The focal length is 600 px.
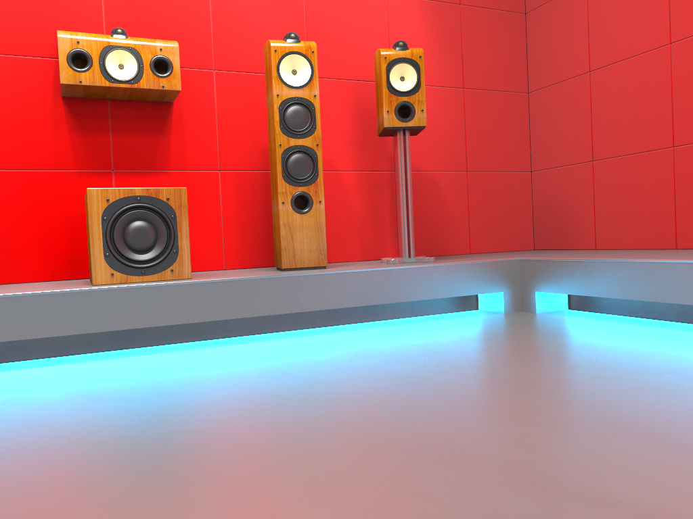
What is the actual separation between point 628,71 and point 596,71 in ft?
0.70

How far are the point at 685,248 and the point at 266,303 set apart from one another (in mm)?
2049

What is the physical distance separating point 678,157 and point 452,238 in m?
1.25

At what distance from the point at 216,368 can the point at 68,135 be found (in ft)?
5.00

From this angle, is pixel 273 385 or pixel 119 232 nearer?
pixel 273 385

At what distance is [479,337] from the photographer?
217 centimetres

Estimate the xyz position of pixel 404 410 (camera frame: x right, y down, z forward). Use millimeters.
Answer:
(126, 329, 1304)

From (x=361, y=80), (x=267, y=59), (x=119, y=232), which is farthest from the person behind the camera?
(x=361, y=80)

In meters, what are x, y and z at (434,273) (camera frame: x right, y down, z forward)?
(0.38, 0.06, 2.61)

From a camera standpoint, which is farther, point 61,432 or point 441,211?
point 441,211

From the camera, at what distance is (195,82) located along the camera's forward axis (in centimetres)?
295

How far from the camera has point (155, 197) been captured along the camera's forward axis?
2.30m

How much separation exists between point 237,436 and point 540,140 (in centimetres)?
313

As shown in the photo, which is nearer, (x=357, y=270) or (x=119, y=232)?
(x=119, y=232)

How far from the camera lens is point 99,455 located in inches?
43.6

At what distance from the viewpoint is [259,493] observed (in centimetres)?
91

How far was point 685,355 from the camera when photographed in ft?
5.61

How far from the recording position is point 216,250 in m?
3.01

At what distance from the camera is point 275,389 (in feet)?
5.06

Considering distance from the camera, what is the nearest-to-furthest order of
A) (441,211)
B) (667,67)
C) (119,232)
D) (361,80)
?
(119,232)
(667,67)
(361,80)
(441,211)

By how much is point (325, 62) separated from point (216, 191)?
0.93m

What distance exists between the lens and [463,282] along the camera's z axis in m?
2.67

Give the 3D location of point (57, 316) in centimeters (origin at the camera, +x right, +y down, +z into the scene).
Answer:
(-96, 19, 200)
